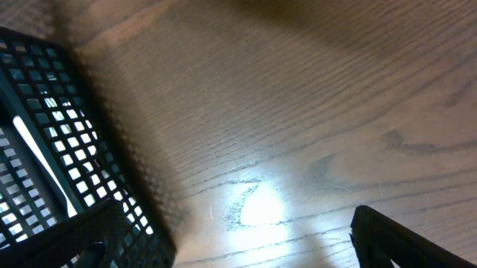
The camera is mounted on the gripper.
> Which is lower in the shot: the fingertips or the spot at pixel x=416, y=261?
the spot at pixel x=416, y=261
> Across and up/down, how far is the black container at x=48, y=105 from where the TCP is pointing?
0.151 m left / 0.012 m up
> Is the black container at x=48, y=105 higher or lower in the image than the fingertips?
higher
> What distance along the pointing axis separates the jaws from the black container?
about 0.110 m
